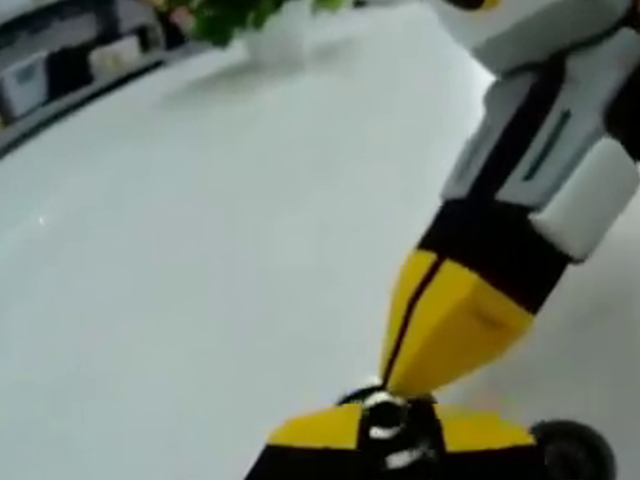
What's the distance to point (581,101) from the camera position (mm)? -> 92
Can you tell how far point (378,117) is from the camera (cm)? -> 42
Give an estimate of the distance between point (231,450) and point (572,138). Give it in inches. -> 7
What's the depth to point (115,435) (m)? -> 0.17
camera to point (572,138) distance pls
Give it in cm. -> 9
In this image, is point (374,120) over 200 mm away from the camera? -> Yes.
